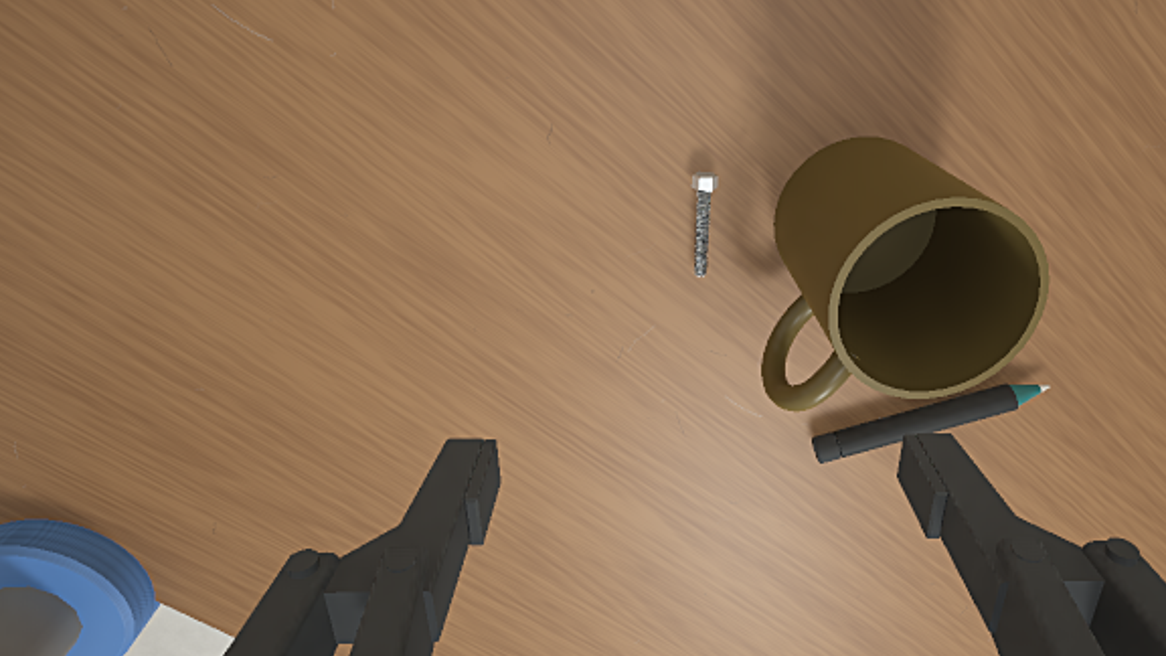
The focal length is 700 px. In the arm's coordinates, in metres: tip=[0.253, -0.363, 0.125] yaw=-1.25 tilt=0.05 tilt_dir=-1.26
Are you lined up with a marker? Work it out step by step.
Marker: at (924, 420)
Spot straight below the gripper: (654, 201)
Offset right in the image ≈ 0.130 m
Offset up in the image ≈ -0.109 m
Image right, in the arm's axes = (cos(yaw), sin(yaw)) = (cos(-1.25), sin(-1.25)) = (0.315, -0.949)
Image up, in the arm's axes = (-sin(yaw), cos(yaw)) = (0.949, 0.315)
Move = offset right * image right + offset up * image up = 0.130 * (0.315, -0.949) + (-0.109) * (0.949, 0.315) = (-0.062, -0.158) m
Target = tip + move = (0.253, -0.363) + (-0.062, -0.158) = (0.191, -0.521) m
Distance to move = sqrt((-0.062)^2 + (-0.158)^2) = 0.170 m
Lined up (within 0.02 m)? 0.170 >= 0.02, so no
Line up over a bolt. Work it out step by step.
Bolt: at (703, 219)
Spot straight below the gripper: (654, 201)
Offset right in the image ≈ 0.020 m
Offset up in the image ≈ -0.006 m
Image right, in the arm's axes = (cos(yaw), sin(yaw)) = (cos(-1.25), sin(-1.25)) = (0.315, -0.949)
Image up, in the arm's axes = (-sin(yaw), cos(yaw)) = (0.949, 0.315)
Move = offset right * image right + offset up * image up = 0.020 * (0.315, -0.949) + (-0.006) * (0.949, 0.315) = (0.001, -0.021) m
Target = tip + move = (0.253, -0.363) + (0.001, -0.021) = (0.254, -0.384) m
Distance to move = sqrt(0.001^2 + (-0.021)^2) = 0.021 m
Lined up already (within 0.02 m)? 0.021 >= 0.02, so no
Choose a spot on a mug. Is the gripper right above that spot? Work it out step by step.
Mug: at (907, 284)
Spot straight below the gripper: (654, 201)
Offset right in the image ≈ 0.110 m
Offset up in the image ≈ -0.036 m
Image right, in the arm's axes = (cos(yaw), sin(yaw)) = (cos(-1.25), sin(-1.25)) = (0.315, -0.949)
Image up, in the arm's axes = (-sin(yaw), cos(yaw)) = (0.949, 0.315)
Move = offset right * image right + offset up * image up = 0.110 * (0.315, -0.949) + (-0.036) * (0.949, 0.315) = (0.000, -0.116) m
Target = tip + move = (0.253, -0.363) + (0.000, -0.116) = (0.253, -0.479) m
Distance to move = sqrt(0.000^2 + (-0.116)^2) = 0.116 m
Lined up (within 0.02 m)? 0.116 >= 0.02, so no
